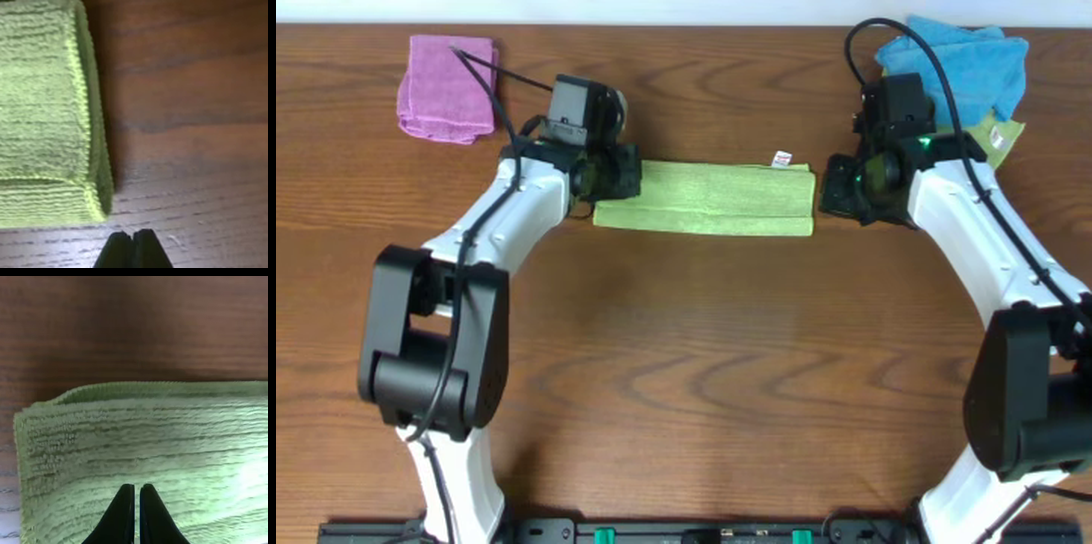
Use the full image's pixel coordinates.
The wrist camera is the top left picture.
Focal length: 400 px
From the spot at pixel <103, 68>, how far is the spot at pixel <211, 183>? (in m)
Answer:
~0.067 m
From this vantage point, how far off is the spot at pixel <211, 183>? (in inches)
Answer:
~6.8 in
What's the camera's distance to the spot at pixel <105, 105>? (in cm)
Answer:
~17.2 cm
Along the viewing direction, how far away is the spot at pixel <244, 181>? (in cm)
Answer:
~16.9 cm
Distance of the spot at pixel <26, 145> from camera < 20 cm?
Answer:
yes
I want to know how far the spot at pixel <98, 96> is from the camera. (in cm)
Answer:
~15.9 cm
